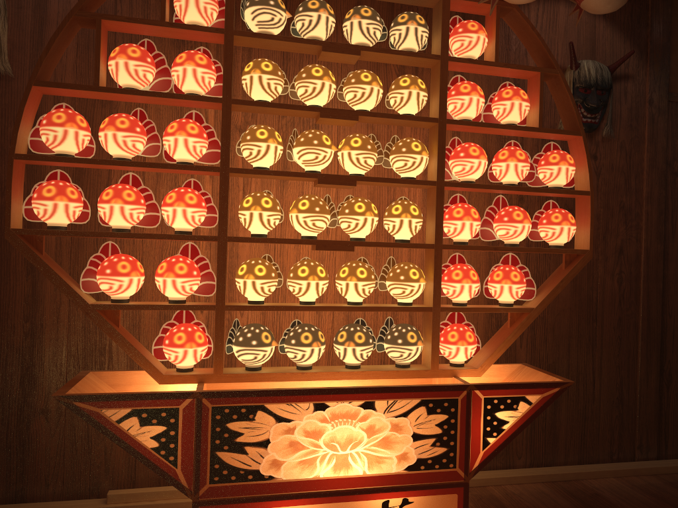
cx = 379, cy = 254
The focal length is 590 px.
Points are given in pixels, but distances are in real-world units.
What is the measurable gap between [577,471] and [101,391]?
2.12 metres

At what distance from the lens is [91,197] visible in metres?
2.34

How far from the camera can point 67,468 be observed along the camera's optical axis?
233 cm

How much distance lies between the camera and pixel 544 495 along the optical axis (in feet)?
8.50

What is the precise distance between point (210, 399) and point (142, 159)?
1146 millimetres

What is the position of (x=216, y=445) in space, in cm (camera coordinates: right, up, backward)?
(-49, -57, -174)

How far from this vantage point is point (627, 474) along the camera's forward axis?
9.32 feet

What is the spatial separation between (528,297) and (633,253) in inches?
41.9

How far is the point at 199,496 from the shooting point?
5.68 ft

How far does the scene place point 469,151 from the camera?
2068mm

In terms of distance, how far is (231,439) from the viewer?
175cm

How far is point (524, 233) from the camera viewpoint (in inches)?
83.6

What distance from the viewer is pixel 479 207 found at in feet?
9.05

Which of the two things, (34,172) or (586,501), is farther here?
(586,501)

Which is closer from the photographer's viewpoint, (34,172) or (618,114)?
(34,172)

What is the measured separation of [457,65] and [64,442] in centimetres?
210

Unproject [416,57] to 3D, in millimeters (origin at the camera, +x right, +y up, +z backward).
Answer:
(128, 680, -2028)

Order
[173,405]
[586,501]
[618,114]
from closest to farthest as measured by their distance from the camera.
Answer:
[173,405] < [586,501] < [618,114]

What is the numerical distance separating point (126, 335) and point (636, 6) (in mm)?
2819

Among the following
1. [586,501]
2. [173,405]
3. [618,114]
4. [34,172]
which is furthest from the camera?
[618,114]

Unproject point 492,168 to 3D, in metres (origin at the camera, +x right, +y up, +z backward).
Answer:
(0.42, 0.32, -2.17)

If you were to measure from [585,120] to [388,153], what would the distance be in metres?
1.26
